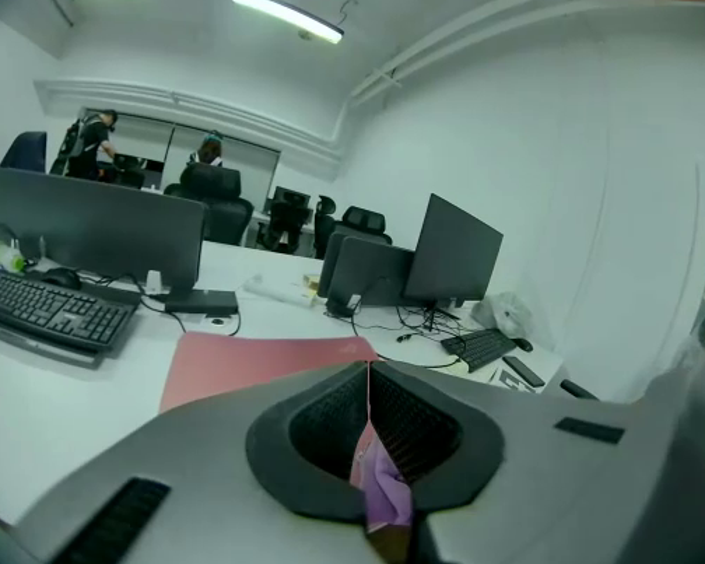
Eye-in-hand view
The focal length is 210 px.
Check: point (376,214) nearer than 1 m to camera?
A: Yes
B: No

B

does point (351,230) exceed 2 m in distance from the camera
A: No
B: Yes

A

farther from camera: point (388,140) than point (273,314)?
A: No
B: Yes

B

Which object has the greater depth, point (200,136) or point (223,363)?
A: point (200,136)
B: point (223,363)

A

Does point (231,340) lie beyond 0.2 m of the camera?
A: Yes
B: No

A

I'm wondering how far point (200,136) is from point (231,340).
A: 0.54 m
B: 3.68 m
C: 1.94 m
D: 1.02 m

B

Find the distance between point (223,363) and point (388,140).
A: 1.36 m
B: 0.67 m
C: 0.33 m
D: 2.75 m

D

